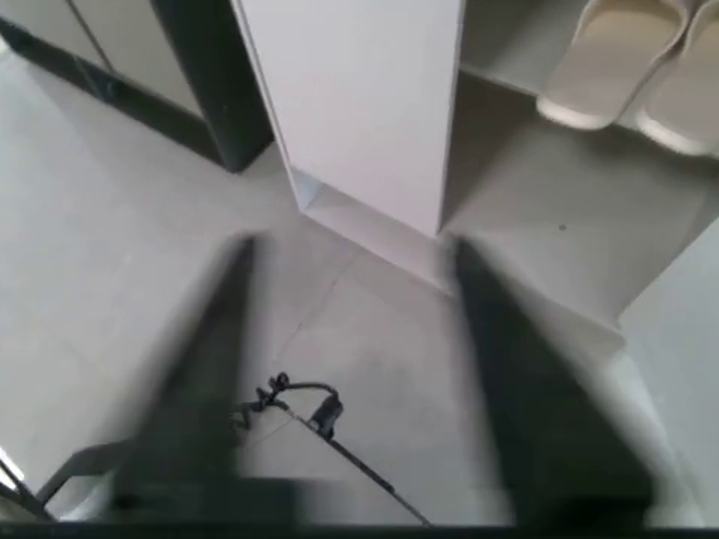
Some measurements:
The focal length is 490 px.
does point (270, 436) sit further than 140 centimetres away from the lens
No
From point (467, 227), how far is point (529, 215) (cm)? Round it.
About 8 centimetres
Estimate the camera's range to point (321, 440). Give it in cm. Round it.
About 75 centimetres
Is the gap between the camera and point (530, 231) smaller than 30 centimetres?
No
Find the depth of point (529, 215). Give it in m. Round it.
About 0.70 metres
